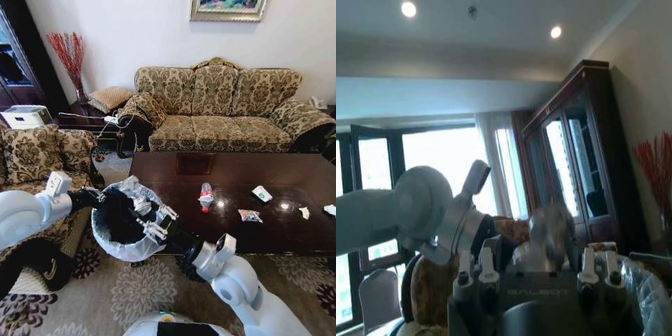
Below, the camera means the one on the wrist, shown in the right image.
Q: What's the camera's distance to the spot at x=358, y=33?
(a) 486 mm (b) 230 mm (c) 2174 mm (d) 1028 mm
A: c
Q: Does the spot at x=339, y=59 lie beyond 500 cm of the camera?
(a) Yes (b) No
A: b
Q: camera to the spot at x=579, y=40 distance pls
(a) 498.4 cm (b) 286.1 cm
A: b
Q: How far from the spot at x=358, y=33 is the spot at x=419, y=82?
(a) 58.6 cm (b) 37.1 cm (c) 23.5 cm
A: a
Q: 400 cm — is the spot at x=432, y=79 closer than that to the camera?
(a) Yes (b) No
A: a
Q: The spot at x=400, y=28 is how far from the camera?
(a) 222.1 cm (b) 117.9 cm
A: a
